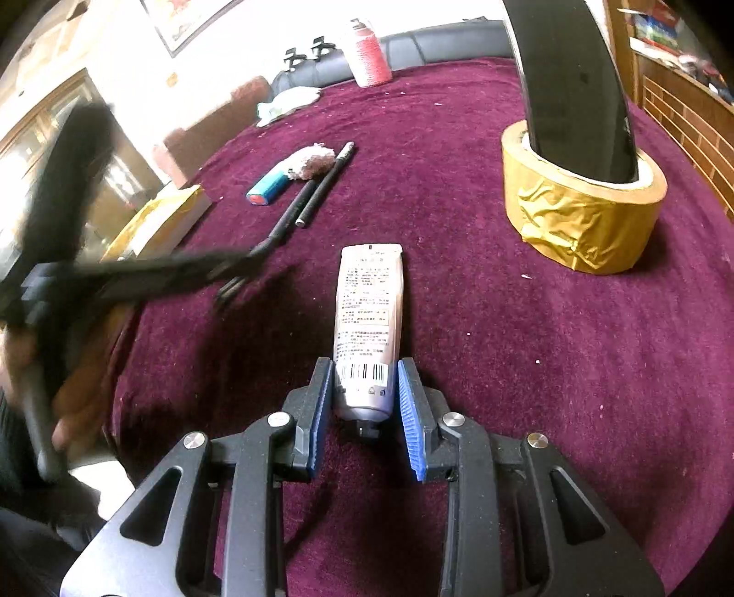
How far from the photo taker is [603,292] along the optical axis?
0.109m

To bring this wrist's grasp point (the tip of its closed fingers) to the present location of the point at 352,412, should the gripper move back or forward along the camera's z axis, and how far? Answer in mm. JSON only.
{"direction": "back", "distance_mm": 24}

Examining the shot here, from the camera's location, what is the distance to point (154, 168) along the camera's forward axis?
250.1cm

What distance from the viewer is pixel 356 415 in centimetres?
10.5

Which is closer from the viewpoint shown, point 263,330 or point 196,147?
point 263,330

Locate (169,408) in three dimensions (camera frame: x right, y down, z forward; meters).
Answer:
(-0.141, 0.078, 0.159)

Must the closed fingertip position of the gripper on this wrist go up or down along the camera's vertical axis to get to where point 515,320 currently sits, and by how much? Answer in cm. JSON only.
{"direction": "up", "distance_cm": 2.7}

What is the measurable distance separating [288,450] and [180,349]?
17.5cm

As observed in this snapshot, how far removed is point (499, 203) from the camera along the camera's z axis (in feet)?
0.555

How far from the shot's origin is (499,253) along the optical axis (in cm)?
14.6

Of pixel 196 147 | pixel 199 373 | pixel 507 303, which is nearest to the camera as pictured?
pixel 507 303

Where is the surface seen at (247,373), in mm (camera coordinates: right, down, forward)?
(-70, 43, 156)

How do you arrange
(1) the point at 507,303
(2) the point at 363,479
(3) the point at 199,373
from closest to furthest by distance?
(2) the point at 363,479 < (1) the point at 507,303 < (3) the point at 199,373

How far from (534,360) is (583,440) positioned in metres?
0.043

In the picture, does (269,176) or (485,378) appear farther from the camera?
(269,176)

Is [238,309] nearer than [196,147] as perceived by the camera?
Yes

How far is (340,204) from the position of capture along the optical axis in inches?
8.87

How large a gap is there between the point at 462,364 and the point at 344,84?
0.780 meters

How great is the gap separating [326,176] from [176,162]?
4.634 feet

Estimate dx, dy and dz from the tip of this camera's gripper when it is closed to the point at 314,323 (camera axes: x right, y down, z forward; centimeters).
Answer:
(-3.0, -2.3, 3.1)

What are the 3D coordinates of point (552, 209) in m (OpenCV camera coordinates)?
(0.092, -0.045, 0.112)

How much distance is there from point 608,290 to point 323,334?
16.0cm

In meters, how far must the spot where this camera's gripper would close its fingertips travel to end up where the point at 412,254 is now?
0.079

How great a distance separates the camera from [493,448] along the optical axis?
0.068 metres

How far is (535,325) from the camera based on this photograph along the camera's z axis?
0.116m

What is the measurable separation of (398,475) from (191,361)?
0.543 ft

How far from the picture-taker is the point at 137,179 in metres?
2.342
